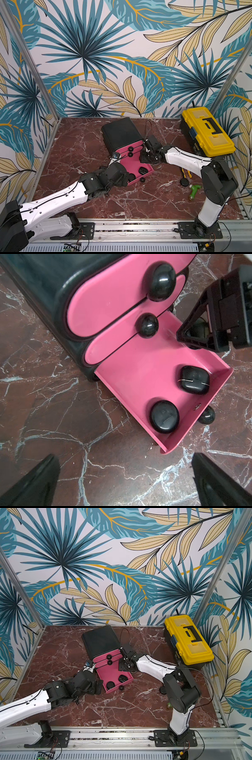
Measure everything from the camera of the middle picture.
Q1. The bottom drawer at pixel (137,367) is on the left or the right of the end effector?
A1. Going by the photo, right.

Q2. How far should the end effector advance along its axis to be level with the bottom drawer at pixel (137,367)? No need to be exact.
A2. 0.17 meters or so.

